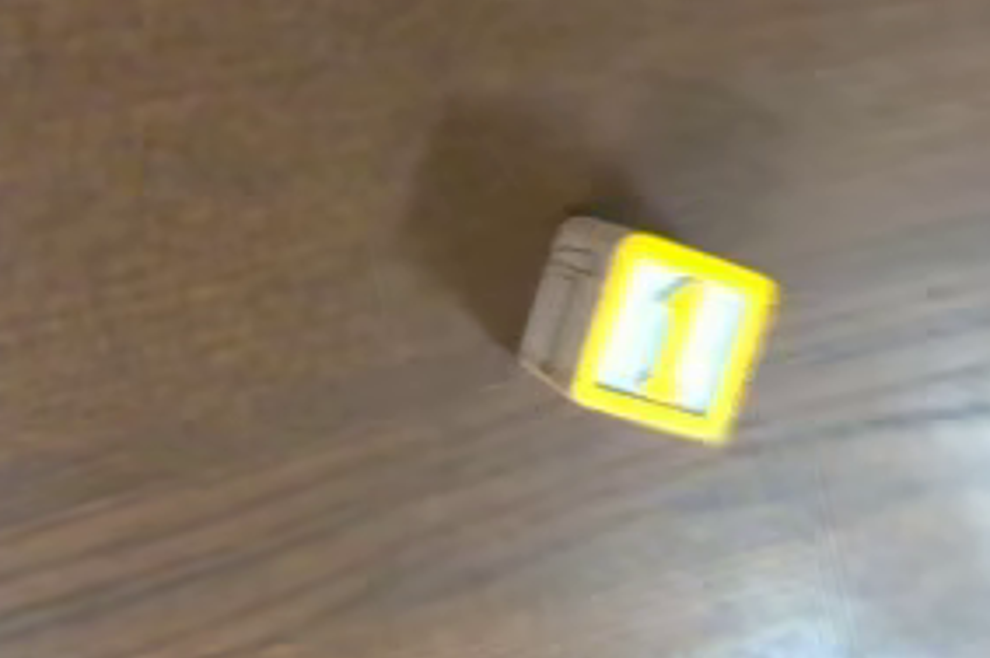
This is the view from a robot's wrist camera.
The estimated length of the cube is 4.2cm.
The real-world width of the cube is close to 3.0cm.
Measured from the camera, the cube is 18.7cm away.
